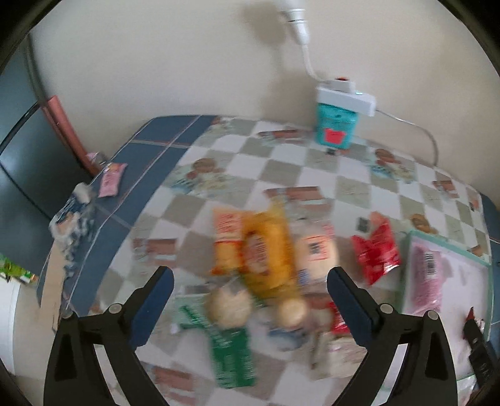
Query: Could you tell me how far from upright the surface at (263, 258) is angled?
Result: 52 deg.
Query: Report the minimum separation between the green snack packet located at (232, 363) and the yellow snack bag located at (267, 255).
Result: 4.2 centimetres.
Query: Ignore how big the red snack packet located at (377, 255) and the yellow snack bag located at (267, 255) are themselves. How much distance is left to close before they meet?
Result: 8.2 centimetres.
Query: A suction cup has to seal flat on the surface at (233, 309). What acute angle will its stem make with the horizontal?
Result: 52 deg.
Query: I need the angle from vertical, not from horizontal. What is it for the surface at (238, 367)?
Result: 86 deg.
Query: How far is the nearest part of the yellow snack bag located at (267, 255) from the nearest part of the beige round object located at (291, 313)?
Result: 1.1 centimetres.
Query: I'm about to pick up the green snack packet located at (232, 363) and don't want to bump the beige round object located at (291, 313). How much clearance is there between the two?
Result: 3.7 centimetres.
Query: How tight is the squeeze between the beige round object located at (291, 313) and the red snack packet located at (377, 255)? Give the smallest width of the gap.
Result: 8.5 centimetres.
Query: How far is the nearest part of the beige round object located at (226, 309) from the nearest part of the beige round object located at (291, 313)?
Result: 2.8 centimetres.
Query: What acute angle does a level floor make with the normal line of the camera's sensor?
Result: 53 deg.
